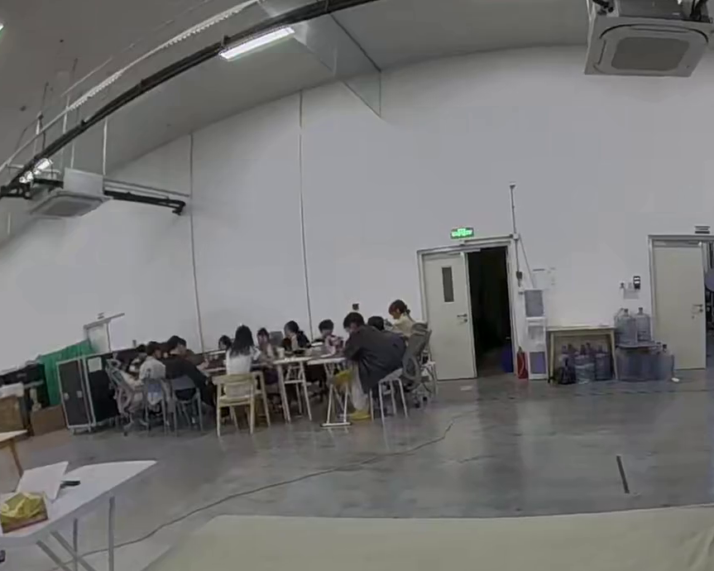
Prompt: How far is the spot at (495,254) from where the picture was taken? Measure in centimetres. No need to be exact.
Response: 745 centimetres.

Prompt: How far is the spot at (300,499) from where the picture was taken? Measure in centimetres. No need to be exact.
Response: 295 centimetres.

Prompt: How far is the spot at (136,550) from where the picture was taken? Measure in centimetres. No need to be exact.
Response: 245 centimetres.

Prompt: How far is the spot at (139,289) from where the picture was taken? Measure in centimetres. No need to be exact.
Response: 975 centimetres.

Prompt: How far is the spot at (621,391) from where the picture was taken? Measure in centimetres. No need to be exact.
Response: 499 centimetres.

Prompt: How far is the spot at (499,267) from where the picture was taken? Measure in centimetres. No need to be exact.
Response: 742 centimetres.

